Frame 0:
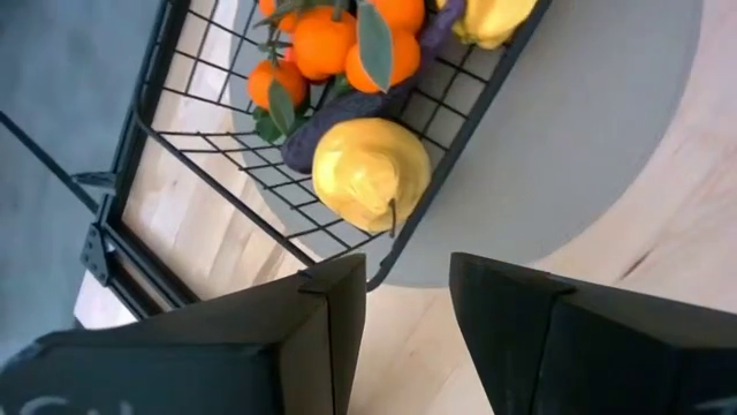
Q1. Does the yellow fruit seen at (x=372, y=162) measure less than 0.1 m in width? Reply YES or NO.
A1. YES.

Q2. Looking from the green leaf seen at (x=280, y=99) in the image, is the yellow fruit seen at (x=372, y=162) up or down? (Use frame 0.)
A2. Down.

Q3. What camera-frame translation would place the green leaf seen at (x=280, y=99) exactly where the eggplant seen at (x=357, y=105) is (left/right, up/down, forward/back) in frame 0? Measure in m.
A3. Right: 0.059 m, down: 0.010 m and back: 0.021 m.

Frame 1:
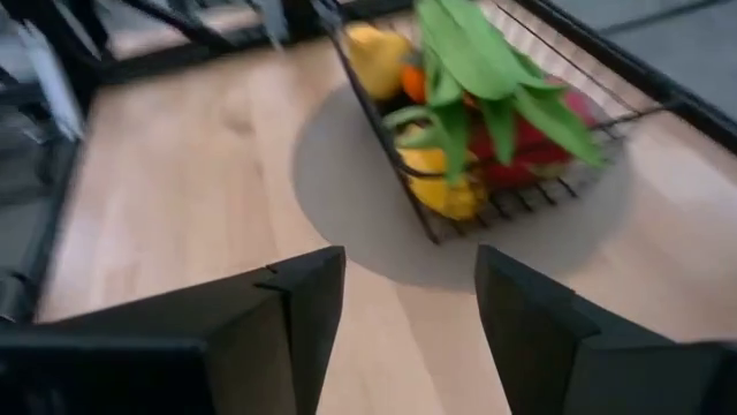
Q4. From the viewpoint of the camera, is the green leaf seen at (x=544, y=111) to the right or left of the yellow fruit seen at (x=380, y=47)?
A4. Right.

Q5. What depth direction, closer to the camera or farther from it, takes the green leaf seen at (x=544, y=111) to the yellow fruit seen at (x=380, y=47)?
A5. Farther.

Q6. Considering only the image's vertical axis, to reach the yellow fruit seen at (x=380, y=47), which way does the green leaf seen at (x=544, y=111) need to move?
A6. Up.

